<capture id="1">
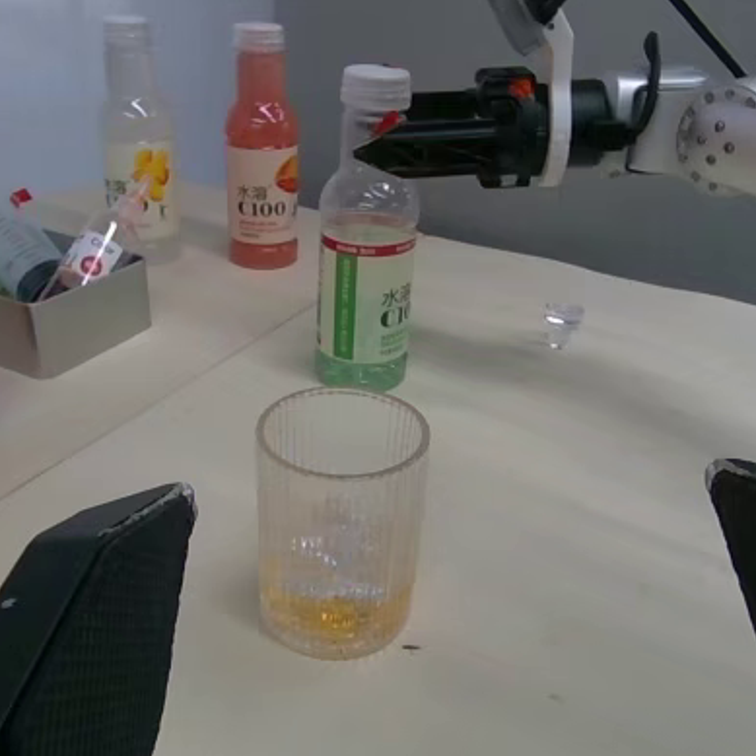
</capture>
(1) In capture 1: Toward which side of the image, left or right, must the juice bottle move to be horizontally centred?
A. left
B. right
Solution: B
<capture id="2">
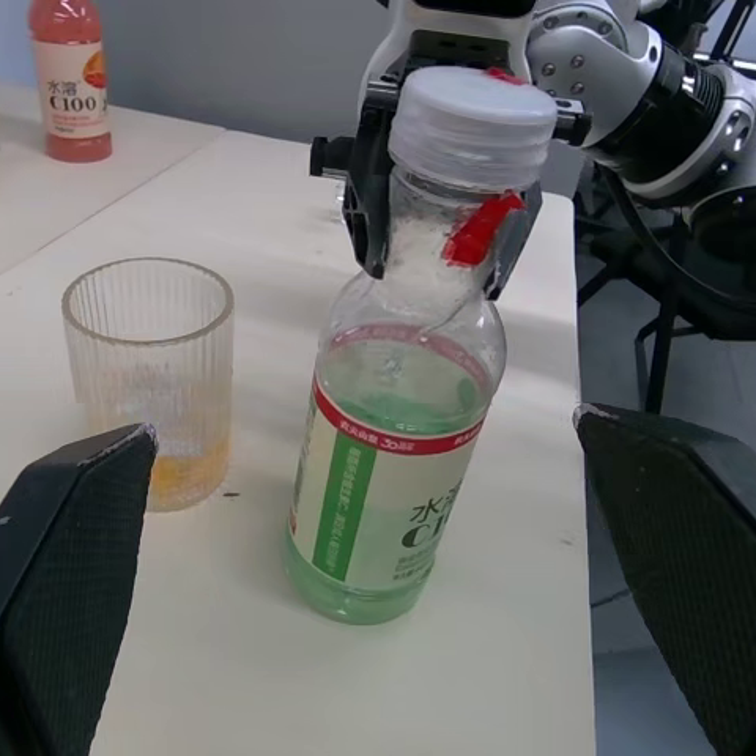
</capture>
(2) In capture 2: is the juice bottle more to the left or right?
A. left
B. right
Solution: A
